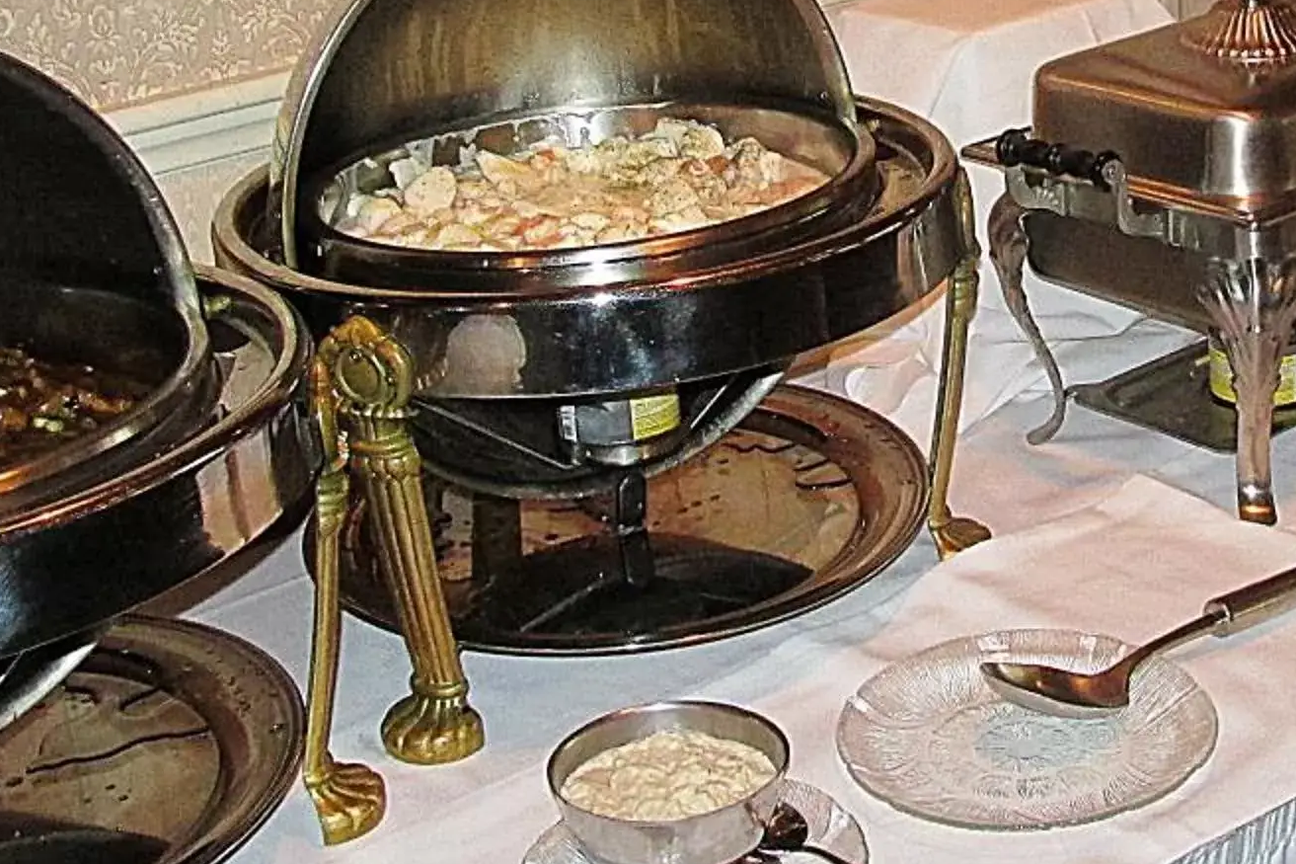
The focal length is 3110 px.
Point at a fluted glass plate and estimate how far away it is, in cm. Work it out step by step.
Pixel: (1016, 743)
Opposite edges: (838, 734), (1217, 737)
Span in the image = √((1217 - 838)² + (737 - 734)²) = 379 px
True span ≈ 20.4 cm
Distance from the camera = focal length × true span / span in the image = 3110 × 20.4 / 379 = 167.4 cm
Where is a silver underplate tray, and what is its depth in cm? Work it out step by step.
Pixel: (702, 541)
Opposite edges: (358, 612), (921, 476)
Span in the image = √((921 - 358)² + (612 - 476)²) = 579 px
True span ≈ 35.5 cm
Distance from the camera = focal length × true span / span in the image = 3110 × 35.5 / 579 = 190.7 cm
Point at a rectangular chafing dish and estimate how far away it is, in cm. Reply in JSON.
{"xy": [1264, 198], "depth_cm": 190.5}
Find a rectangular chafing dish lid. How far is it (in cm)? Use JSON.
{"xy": [1258, 104], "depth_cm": 190.8}
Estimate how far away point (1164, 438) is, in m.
2.093
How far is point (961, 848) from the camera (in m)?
1.608
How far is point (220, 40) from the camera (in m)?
2.105
